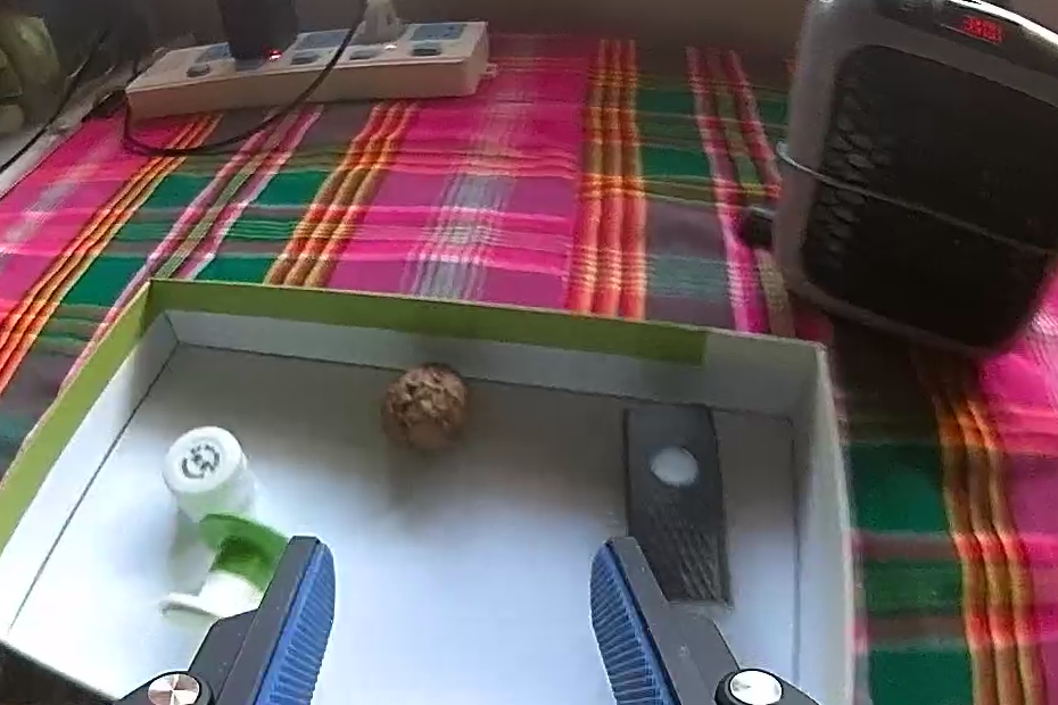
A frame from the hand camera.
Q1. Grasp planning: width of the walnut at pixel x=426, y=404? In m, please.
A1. 0.026 m

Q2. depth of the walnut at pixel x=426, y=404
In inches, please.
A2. 8.2 in

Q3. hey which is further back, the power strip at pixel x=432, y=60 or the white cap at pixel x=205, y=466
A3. the power strip

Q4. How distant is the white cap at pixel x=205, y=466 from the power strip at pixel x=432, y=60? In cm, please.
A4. 29.6 cm

